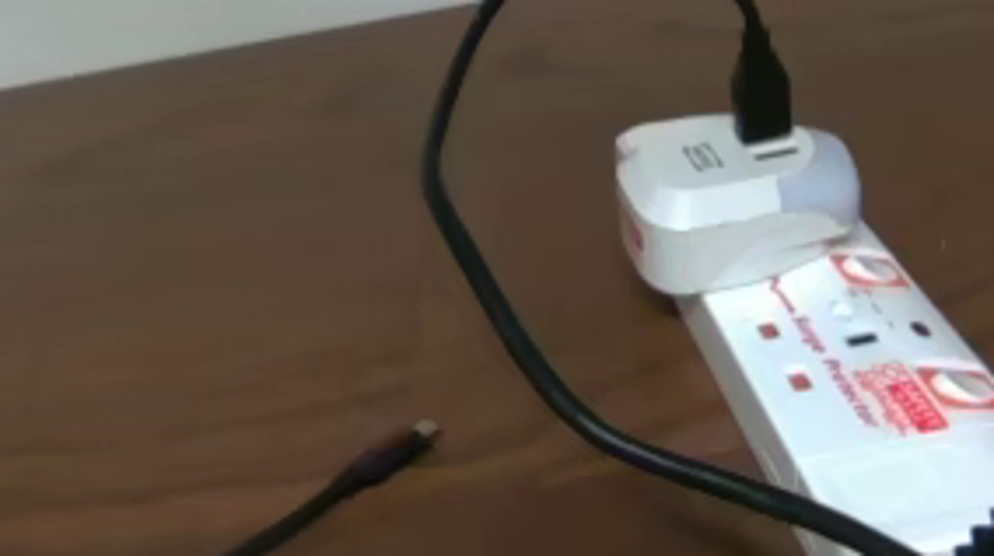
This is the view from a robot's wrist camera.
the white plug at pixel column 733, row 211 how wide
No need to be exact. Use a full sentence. From the image, the width of the white plug at pixel column 733, row 211 is estimated at 7 centimeters.
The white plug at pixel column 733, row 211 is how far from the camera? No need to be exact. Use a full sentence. Along the camera's viewing axis, the white plug at pixel column 733, row 211 is 33 centimeters out.
